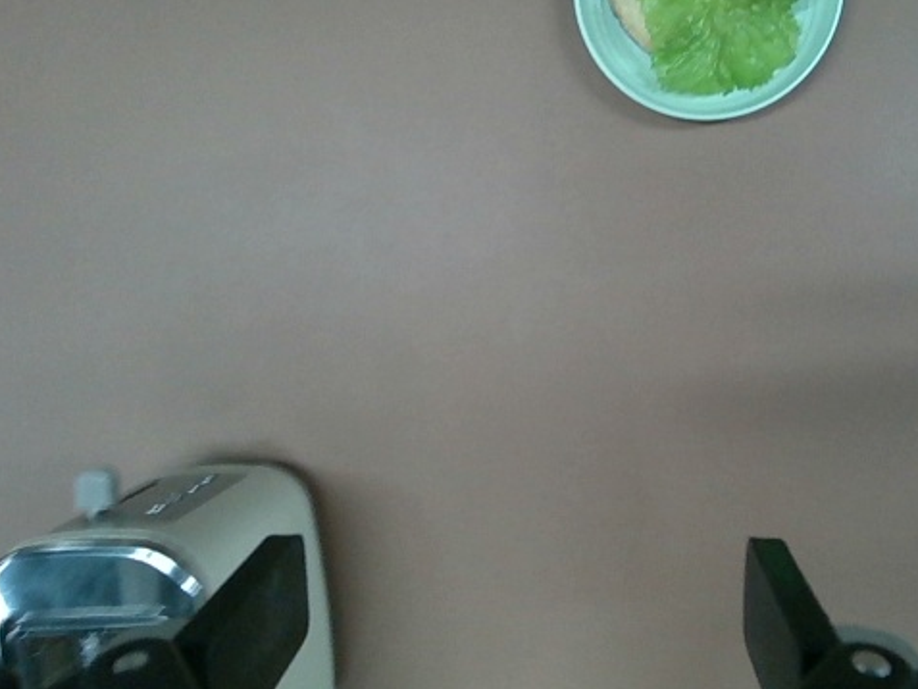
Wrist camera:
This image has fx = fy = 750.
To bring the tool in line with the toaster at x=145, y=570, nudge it left.
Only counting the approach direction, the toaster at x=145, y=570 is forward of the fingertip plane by 280 mm.
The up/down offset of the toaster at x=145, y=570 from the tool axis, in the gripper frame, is 129 mm down.
